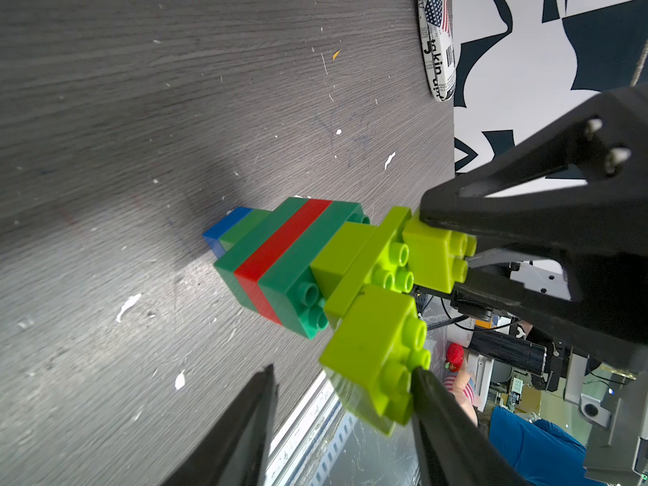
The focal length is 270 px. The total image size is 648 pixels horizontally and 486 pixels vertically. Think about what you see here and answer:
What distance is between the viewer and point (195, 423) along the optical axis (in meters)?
0.20

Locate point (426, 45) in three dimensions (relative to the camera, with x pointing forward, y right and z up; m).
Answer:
(0.368, 0.145, 0.261)

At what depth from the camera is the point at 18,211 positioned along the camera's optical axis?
0.12 metres

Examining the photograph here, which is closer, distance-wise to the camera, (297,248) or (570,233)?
(570,233)

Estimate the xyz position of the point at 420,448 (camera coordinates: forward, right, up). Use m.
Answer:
(0.080, 0.028, -0.056)

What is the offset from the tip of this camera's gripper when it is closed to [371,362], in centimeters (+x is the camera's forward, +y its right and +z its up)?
(-2.3, 0.8, 1.7)

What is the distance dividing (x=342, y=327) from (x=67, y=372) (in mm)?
145

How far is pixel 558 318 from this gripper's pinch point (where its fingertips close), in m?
0.09

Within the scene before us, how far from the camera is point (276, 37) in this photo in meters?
0.20

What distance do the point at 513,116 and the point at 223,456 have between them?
0.68 m

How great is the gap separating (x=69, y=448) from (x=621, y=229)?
24.2 cm

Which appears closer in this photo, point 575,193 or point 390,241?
point 575,193

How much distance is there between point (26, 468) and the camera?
0.13 m

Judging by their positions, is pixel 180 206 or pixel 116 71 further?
pixel 180 206

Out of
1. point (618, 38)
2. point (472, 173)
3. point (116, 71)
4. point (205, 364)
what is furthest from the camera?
point (618, 38)

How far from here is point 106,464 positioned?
0.520 ft

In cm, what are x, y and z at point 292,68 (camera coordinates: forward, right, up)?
(21.2, -2.4, 12.9)

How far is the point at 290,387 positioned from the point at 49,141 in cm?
24.0

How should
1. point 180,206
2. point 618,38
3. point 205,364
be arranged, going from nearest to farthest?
point 180,206
point 205,364
point 618,38

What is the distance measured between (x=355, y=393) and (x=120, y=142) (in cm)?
15.4

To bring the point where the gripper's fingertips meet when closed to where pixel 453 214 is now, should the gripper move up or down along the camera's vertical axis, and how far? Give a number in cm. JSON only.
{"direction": "up", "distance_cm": 5.8}

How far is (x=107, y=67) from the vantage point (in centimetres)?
13.2

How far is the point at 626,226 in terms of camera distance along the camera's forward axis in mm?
70

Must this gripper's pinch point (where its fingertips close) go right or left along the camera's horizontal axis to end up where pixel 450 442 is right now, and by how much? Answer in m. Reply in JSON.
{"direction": "right", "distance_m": 0.024}

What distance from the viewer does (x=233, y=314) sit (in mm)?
205

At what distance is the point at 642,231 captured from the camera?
0.07 m

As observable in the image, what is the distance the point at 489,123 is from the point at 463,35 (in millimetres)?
170
